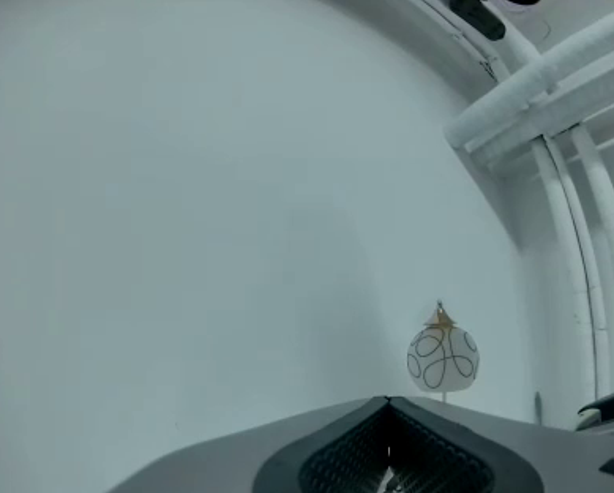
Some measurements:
What is the distance between the camera and the surface at (411, 422)? In inches, please.
Answer:
2.6
What's the camera's distance to the surface at (187, 440)? In inches, please.
Answer:
14.0
Tell me how far into the scene the surface at (583, 285) sits, measured from the camera. In inches, please.
Answer:
18.1
Depth reading at the surface at (417, 283)? In inches, please.
Answer:
24.6
What's the depth to the surface at (243, 158)? In inches, please.
Answer:
23.1
depth from camera for the surface at (265, 214)
In inches, please.
Answer:
22.0
